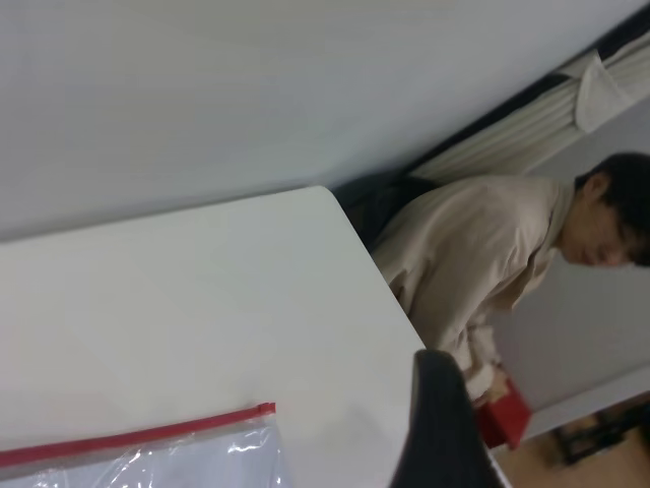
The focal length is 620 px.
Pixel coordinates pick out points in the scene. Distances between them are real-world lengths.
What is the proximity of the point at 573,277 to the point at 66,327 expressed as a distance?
1.909 m

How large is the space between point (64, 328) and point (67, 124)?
16.6 cm

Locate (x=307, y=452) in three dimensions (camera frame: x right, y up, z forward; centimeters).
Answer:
(-2.4, -19.4, 60.2)

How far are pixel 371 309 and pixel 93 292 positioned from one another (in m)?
0.419

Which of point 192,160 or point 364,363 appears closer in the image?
point 192,160

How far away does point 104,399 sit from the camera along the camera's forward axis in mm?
465

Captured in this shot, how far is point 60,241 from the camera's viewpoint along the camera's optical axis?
0.510 meters

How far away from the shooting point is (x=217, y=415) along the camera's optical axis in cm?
53.7

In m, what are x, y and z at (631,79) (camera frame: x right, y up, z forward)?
(0.534, 0.307, 1.121)

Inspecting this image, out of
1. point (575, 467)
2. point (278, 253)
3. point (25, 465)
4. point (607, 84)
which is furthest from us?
point (575, 467)

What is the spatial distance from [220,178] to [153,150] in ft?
0.480

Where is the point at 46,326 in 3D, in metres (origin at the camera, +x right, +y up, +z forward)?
(-0.209, -0.055, 0.459)

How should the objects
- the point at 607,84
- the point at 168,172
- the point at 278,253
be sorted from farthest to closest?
the point at 607,84, the point at 278,253, the point at 168,172

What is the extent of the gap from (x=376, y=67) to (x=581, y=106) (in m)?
0.699

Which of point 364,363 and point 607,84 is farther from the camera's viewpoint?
point 607,84

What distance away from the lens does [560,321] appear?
2.131m

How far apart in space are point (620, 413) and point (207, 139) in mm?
2686

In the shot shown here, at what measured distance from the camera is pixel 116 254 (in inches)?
21.65

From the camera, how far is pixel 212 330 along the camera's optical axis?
59.7cm

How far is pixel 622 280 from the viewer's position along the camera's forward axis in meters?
2.028

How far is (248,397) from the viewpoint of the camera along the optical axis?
58.7cm

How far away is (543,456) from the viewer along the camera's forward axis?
2.622 m

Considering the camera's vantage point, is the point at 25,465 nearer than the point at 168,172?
Yes
